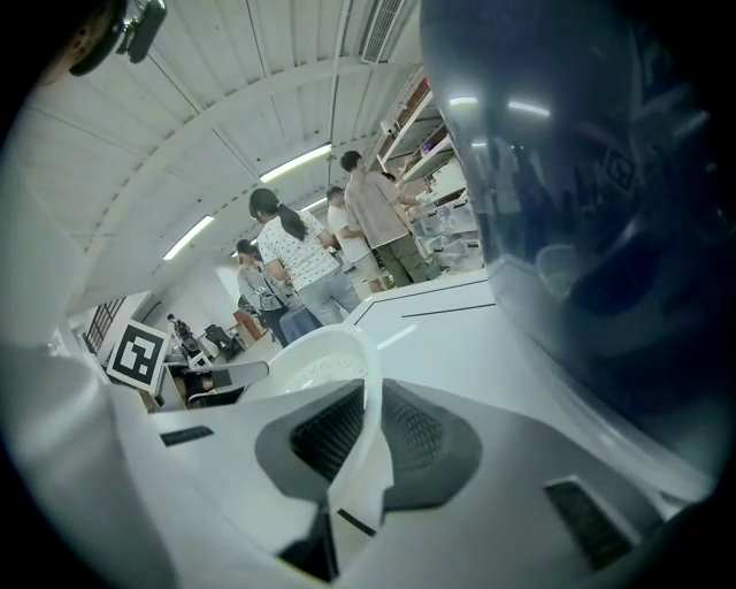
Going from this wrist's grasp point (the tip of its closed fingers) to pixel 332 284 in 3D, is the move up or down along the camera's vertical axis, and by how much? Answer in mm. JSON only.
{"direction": "up", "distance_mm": 124}

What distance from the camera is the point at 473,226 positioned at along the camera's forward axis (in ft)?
4.70

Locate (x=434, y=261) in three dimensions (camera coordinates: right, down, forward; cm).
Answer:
(79.3, -44.3, 215.6)

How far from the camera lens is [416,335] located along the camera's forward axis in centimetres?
22.2

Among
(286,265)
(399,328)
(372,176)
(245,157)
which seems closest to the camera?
(399,328)

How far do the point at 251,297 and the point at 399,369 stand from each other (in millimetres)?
1728

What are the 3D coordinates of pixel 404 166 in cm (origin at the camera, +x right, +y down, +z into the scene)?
(42.5, -176.0, 201.6)

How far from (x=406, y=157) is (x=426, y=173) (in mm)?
456

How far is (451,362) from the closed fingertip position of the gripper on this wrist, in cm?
9.7

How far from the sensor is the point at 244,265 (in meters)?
1.48

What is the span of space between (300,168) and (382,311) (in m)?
3.88

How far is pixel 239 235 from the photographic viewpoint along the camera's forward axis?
13.031 ft

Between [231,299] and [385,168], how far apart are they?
4.90 metres

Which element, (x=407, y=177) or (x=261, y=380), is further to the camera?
(x=407, y=177)

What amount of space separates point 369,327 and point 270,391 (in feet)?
0.61

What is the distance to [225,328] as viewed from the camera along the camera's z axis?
3765 mm

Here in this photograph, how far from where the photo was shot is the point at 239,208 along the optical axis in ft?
9.47

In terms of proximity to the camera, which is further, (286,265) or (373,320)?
(286,265)

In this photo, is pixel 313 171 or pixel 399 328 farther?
pixel 313 171

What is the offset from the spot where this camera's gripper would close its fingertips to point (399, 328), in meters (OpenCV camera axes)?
(0.048, -0.004, 0.152)

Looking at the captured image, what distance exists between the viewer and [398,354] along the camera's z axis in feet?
0.68

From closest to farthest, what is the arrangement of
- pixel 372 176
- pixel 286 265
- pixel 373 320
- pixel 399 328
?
pixel 399 328
pixel 373 320
pixel 286 265
pixel 372 176

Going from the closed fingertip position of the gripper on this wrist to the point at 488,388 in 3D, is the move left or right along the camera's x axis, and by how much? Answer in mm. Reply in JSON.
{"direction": "right", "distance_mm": 97}

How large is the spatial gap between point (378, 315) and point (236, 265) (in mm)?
5884

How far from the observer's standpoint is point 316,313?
44.00 inches

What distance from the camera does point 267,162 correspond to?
6.996 feet

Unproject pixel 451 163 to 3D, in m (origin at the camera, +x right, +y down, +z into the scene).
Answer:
(0.751, -1.264, 1.343)
